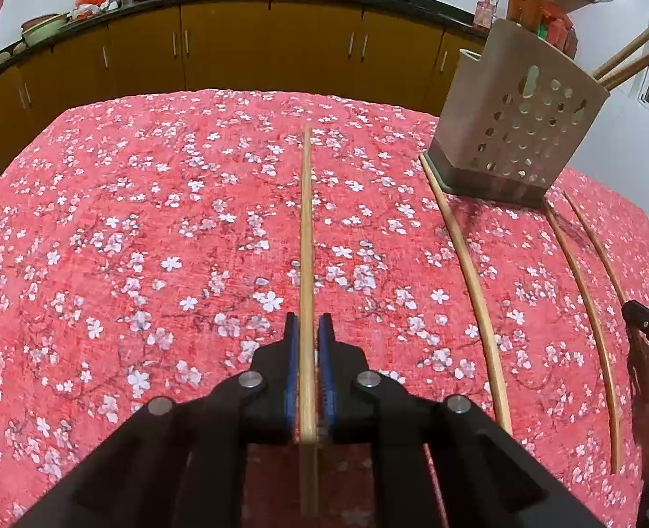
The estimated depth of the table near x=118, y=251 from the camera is 13.7 centimeters.
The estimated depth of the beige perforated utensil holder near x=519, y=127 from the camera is 16.1 centimeters.
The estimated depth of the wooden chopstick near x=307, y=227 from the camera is 16.0 centimeters.
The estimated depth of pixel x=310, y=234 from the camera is 15.8 centimeters.
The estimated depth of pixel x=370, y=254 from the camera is 16.2 centimeters.
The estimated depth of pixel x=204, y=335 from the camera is 12.0 centimeters.
